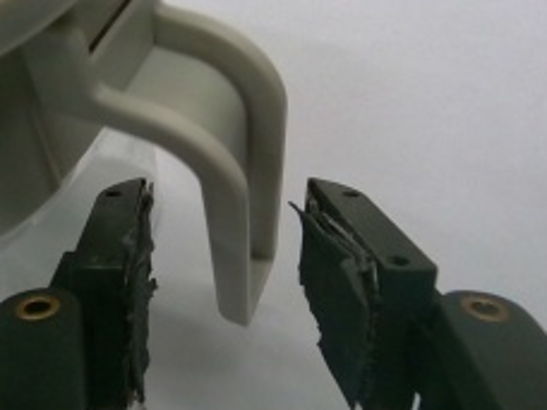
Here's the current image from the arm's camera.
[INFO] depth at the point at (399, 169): 0.19 m
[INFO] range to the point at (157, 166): 0.17 m
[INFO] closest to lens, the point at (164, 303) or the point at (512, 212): the point at (164, 303)
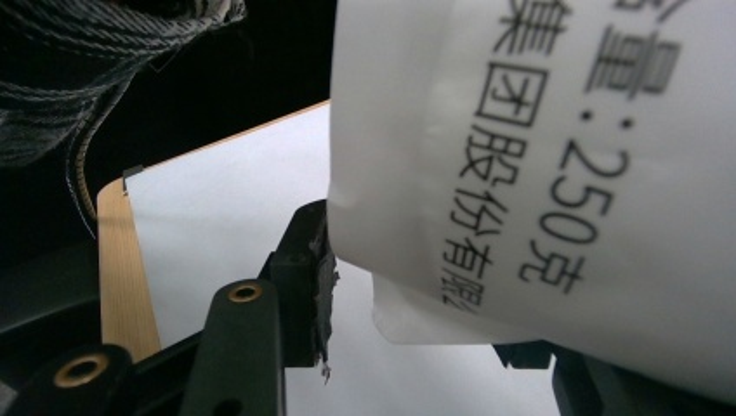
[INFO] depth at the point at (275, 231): 0.27 m
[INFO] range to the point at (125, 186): 0.36 m
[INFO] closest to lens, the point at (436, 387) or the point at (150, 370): the point at (150, 370)
